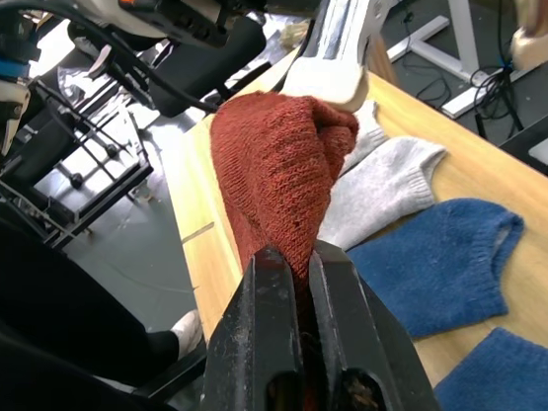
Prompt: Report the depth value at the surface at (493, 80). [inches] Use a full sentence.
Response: Relative to the camera, the surface at (493, 80) sits at a depth of 43.3 in.

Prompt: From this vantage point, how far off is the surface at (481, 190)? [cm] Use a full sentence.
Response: The distance between the lens and the surface at (481, 190) is 29.6 cm.

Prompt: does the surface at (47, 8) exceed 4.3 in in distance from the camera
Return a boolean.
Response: true

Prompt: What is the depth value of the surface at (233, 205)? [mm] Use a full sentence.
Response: Looking through the camera, the surface at (233, 205) is about 115 mm away.

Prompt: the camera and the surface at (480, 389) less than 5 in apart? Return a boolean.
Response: false

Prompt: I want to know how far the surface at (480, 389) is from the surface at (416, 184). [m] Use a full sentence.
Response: As the crow flies, the surface at (480, 389) to the surface at (416, 184) is 0.152 m.

